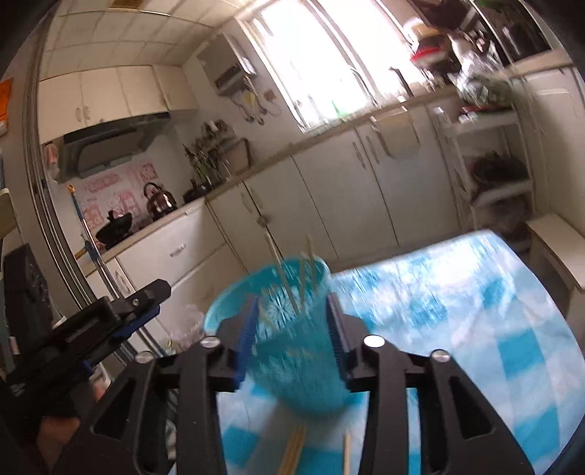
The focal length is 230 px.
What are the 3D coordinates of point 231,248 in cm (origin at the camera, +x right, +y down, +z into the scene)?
(-45.8, 2.4, 168.7)

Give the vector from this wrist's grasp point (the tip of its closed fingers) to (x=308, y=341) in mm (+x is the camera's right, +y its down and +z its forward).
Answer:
(12, 36, 30)

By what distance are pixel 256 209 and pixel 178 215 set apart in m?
0.53

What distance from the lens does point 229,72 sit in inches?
54.45

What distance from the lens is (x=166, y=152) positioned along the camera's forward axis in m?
1.88

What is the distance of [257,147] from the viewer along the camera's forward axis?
180.9cm

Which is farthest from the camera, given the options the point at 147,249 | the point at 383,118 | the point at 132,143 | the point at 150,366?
the point at 132,143

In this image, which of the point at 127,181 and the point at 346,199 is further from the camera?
the point at 127,181

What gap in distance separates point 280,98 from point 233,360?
6.323 feet

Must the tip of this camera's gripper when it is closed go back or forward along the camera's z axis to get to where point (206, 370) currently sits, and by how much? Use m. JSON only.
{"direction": "back", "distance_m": 0.062}

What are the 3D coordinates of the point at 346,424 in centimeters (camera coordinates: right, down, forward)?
(5.9, 19.3, 17.8)

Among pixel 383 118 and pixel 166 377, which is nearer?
pixel 166 377

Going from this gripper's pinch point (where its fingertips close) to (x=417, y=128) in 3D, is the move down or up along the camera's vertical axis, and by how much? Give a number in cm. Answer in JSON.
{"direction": "up", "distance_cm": 59.8}

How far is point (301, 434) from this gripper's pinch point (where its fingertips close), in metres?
0.18

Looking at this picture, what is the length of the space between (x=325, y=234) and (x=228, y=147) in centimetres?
125.2

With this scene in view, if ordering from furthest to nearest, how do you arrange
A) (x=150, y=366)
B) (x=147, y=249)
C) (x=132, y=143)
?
(x=132, y=143) > (x=147, y=249) > (x=150, y=366)

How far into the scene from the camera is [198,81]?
1637 millimetres

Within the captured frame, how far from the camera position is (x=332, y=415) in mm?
197

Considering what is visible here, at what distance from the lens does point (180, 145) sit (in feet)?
6.50

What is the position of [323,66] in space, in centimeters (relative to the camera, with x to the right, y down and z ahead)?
(25.7, -142.0, 135.2)

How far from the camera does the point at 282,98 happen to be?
154.0 centimetres

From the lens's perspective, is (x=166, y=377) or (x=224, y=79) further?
(x=224, y=79)

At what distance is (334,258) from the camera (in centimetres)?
140.8

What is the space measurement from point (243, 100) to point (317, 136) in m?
1.05

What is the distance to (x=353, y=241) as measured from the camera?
1.30 meters

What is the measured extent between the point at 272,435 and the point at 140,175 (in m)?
2.15

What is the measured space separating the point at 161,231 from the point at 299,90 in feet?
4.92
